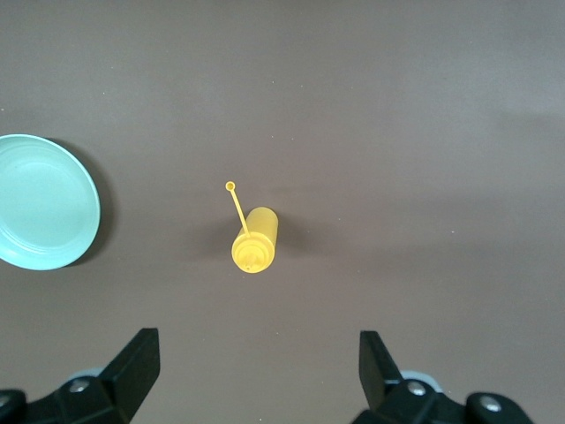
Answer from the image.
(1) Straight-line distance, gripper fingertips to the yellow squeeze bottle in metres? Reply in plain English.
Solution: 0.205 m, roughly.
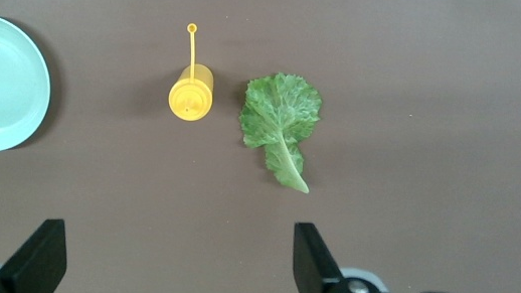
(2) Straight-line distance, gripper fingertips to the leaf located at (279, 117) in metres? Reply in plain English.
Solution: 0.401 m, roughly.
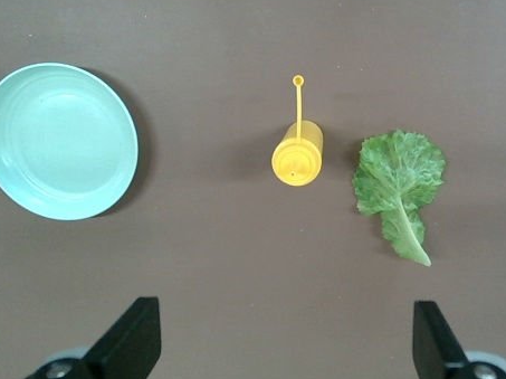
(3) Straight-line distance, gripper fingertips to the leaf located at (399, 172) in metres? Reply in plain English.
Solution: 0.393 m, roughly.
